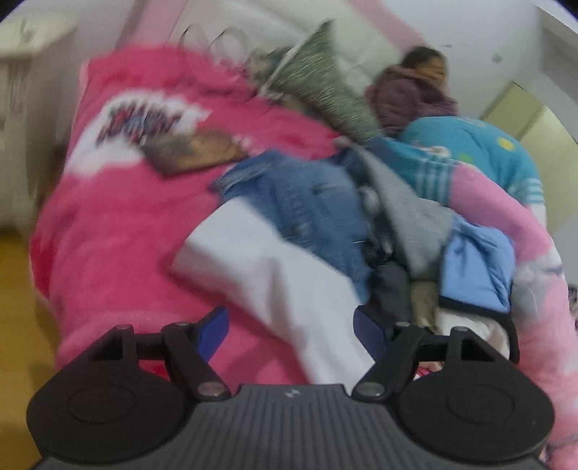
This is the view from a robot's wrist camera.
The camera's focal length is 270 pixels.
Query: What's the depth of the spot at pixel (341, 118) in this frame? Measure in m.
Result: 0.645 metres
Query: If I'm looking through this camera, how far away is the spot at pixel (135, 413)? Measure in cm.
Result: 4.5 centimetres
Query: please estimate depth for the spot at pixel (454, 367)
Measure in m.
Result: 0.061 metres
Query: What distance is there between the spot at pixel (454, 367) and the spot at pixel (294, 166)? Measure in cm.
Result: 28.5 centimetres
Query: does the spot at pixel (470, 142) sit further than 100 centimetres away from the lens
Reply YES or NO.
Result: NO
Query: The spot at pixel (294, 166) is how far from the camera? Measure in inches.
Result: 12.2 inches
